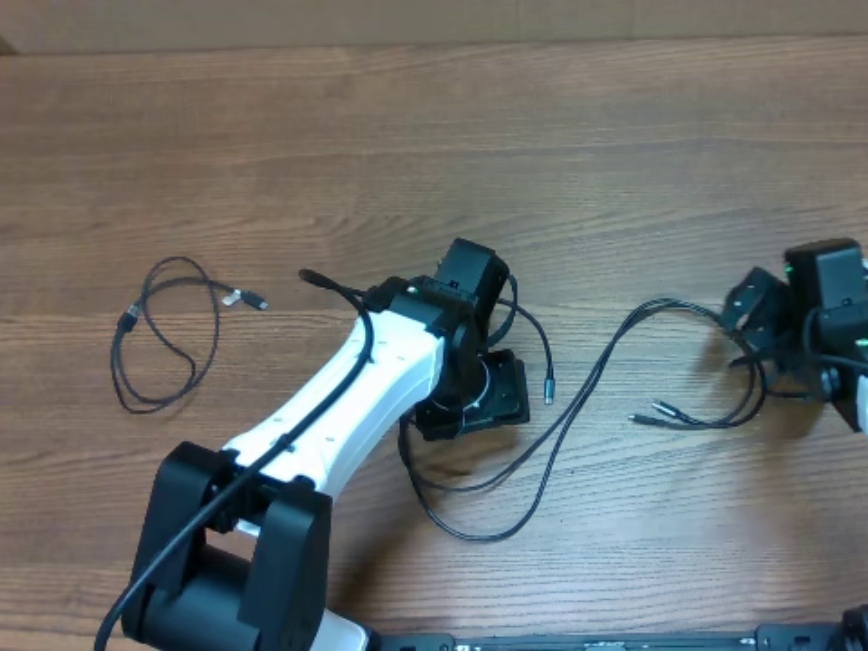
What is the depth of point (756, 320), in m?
0.80
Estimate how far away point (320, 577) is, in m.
0.47
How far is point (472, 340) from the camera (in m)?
0.65
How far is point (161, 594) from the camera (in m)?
0.45
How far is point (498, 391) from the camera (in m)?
0.77
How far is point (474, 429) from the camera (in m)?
0.78
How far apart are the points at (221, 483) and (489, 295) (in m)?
0.30
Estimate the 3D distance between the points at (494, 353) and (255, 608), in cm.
39.0
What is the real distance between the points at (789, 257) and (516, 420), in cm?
28.8
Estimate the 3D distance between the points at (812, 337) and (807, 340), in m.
0.007
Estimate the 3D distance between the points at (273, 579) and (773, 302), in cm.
53.0
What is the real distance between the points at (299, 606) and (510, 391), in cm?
34.9
